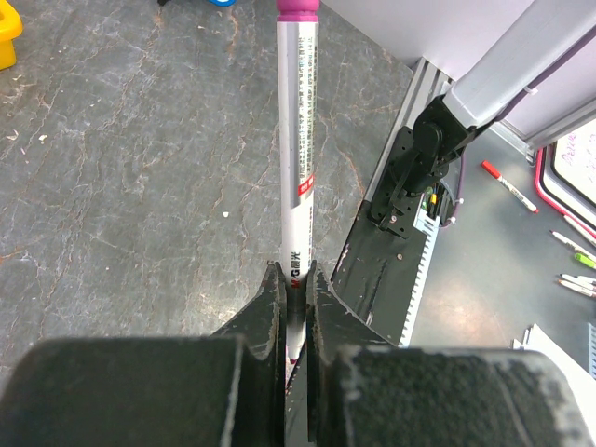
(1) Is the surface at [494, 156] nearer the camera than the surface at [419, 218], or is it the reverse? Reply in plain English.
Solution: Closer: the surface at [419, 218]
(2) How far back from the lens is the surface at [102, 103]? Reply in plain English.
Solution: Roughly 416 mm from the viewpoint.
(3) What's the straight distance from the surface at [494, 156] over to the surface at [238, 86]? Reply in plain English.
Solution: 488 mm
(4) What distance is there between the surface at [127, 260] and the surface at [102, 103]? Reply in plain English.
Solution: I get 189 mm.
(5) i need the depth for the surface at [345, 229]
Reply in plain English.
Solution: Looks like 492 mm.
